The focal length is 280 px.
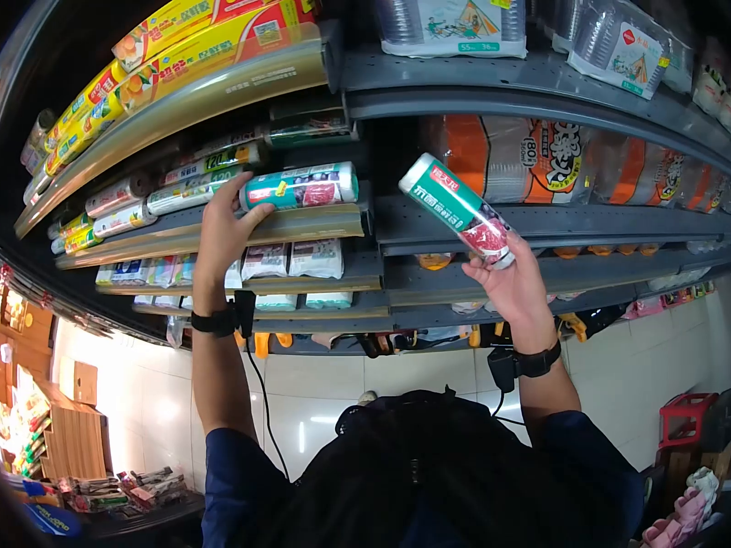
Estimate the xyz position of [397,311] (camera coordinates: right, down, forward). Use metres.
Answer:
(0.113, 0.132, 0.993)

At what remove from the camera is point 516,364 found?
0.341 meters

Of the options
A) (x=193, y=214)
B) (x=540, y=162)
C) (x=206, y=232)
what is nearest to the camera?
(x=206, y=232)

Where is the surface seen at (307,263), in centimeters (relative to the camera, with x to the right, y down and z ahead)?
(-12.8, -2.3, 60.8)

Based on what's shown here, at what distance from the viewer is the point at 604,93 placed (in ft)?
0.601

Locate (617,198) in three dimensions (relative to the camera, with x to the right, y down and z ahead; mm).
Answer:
(517, -148, 386)

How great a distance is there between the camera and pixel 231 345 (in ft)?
1.186

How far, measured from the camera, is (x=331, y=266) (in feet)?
1.987

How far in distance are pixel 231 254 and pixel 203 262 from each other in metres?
0.040

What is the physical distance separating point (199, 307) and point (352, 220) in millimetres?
239

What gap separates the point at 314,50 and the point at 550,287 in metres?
0.998

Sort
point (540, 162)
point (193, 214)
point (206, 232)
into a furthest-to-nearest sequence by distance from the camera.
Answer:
1. point (193, 214)
2. point (540, 162)
3. point (206, 232)

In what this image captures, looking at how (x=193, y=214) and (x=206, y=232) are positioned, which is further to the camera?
(x=193, y=214)

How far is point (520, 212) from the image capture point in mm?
451

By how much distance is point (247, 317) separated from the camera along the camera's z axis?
1.302 feet

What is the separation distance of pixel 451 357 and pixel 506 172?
3.702ft

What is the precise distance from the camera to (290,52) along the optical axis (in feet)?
0.541

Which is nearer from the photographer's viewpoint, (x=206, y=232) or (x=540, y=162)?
(x=206, y=232)

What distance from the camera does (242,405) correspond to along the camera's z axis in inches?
13.96

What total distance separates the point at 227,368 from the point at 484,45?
0.498m

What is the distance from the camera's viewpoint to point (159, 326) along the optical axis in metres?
1.308

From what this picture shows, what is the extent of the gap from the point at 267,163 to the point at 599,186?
2.131 feet
